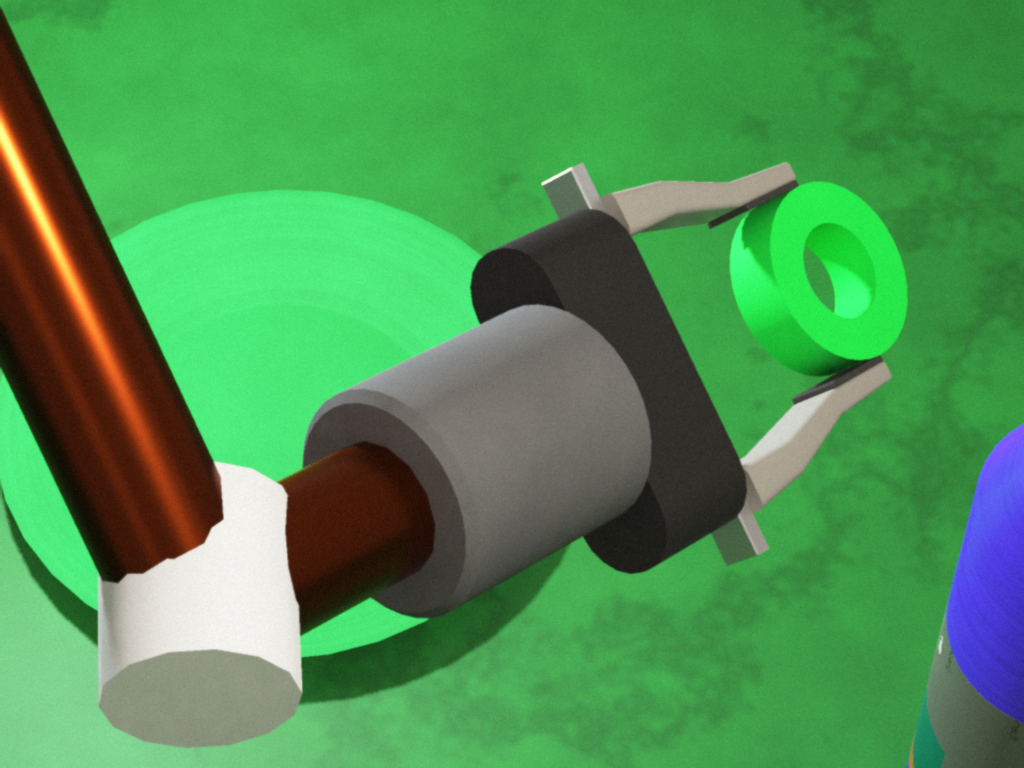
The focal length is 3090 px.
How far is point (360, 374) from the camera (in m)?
1.361
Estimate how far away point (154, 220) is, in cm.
138.6
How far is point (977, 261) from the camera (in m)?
1.405
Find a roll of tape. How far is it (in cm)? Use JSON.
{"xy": [788, 292], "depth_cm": 96.8}
